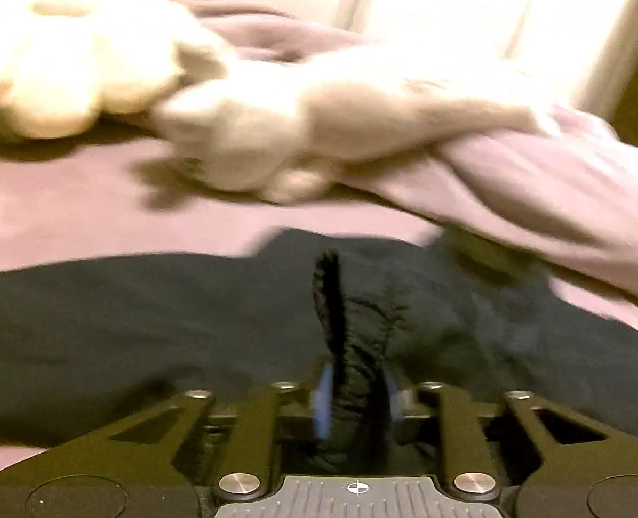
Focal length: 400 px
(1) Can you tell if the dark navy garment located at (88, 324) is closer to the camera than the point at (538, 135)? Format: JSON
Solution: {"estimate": true}
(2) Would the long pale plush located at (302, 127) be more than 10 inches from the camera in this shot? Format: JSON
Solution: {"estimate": true}
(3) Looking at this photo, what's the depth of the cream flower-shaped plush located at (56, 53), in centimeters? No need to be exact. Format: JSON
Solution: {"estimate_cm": 41}
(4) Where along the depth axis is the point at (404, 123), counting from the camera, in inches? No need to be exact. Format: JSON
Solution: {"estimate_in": 19}
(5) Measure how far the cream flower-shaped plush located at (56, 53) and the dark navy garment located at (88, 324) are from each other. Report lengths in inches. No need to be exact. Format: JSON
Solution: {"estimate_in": 16}
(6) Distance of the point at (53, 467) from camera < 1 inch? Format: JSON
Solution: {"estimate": false}
